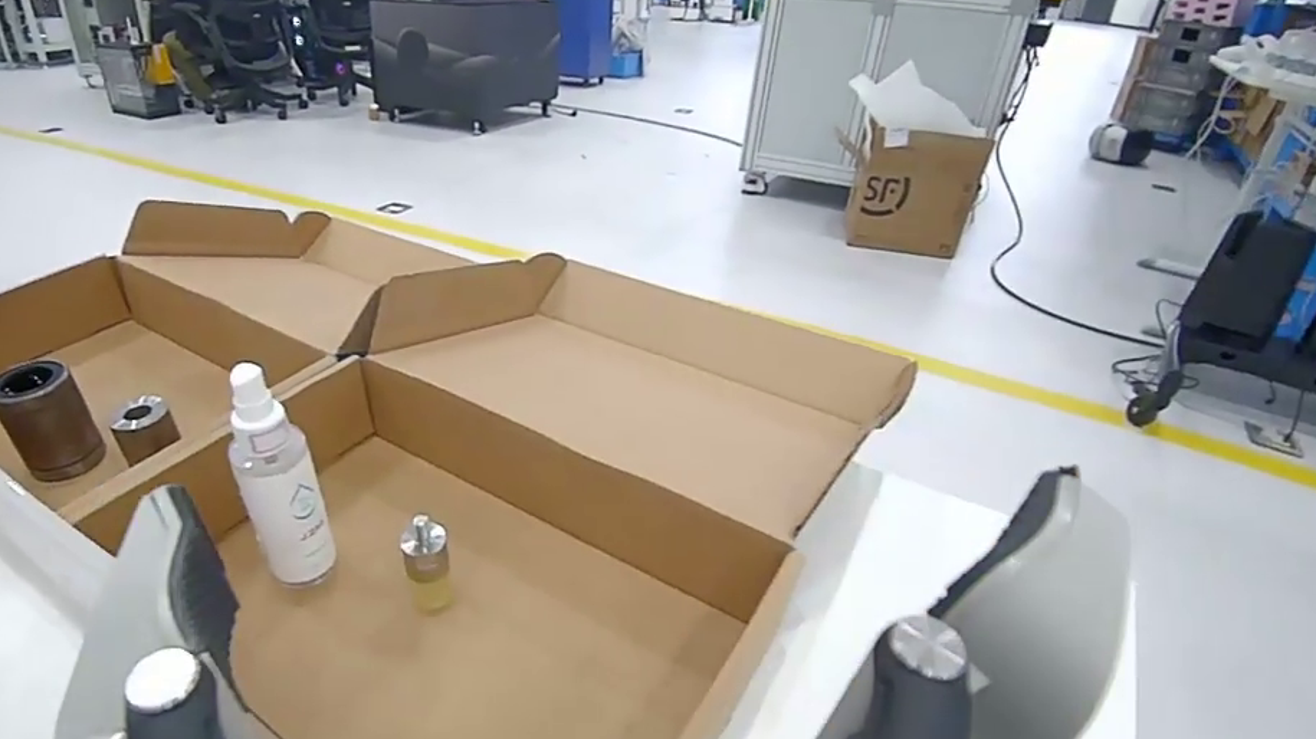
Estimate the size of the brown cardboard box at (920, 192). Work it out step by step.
Real span ≈ 39.5 cm
Endpoints: (853, 184), (975, 199)
Span in pixels = √((975 - 853)² + (199 - 184)²) = 123 px
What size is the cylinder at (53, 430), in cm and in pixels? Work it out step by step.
Real span ≈ 8.5 cm
Endpoints: (16, 365), (80, 475)
Span in pixels = √((80 - 16)² + (475 - 365)²) = 127 px
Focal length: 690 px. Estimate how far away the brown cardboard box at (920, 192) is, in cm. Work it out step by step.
Depth = focal length × real span / span in pixels = 690 × 39.5 / 123 = 221.6 cm
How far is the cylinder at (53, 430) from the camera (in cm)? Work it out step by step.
Depth = focal length × real span / span in pixels = 690 × 8.5 / 127 = 46.2 cm
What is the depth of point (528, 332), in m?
0.58
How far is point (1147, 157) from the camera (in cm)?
357.3
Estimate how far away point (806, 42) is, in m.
2.46
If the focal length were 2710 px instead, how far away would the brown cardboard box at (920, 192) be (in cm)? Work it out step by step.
Depth = focal length × real span / span in pixels = 2710 × 39.5 / 123 = 870.3 cm
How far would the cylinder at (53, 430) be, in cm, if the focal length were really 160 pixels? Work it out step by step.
Depth = focal length × real span / span in pixels = 160 × 8.5 / 127 = 10.7 cm
